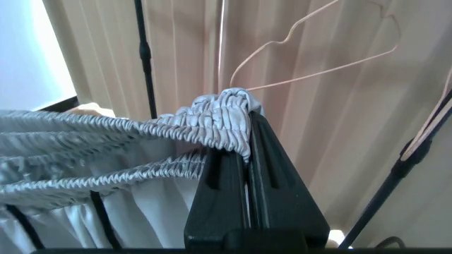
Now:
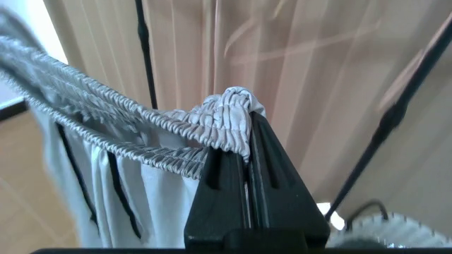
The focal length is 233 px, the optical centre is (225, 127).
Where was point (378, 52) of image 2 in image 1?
[389, 78]
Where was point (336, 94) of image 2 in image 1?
[345, 119]
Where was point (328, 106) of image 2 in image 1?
[336, 131]
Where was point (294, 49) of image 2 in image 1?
[301, 73]
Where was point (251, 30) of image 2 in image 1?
[256, 54]
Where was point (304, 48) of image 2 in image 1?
[310, 72]
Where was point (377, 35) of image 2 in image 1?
[388, 61]
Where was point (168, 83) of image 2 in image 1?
[170, 104]
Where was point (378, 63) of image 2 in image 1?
[389, 89]
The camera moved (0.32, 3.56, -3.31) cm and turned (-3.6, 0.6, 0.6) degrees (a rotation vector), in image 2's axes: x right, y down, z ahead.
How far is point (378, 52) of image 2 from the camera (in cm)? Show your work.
Match in image 1: (389, 78)
Lens distortion: small
Corrected for the turn = (389, 78) rotated by (3.6, -0.6, -0.6) degrees = (387, 61)
Disparity in x = 387 - 378 = 9 px, too small to triangulate
Estimated depth ~ 65.7 cm
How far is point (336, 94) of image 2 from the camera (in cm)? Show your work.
Match in image 1: (345, 119)
Lens distortion: small
Corrected for the turn = (345, 119) rotated by (3.6, -0.6, -0.6) degrees = (342, 103)
Disparity in y = 103 - 94 = 9 px, too small to triangulate
Estimated depth ~ 77.6 cm
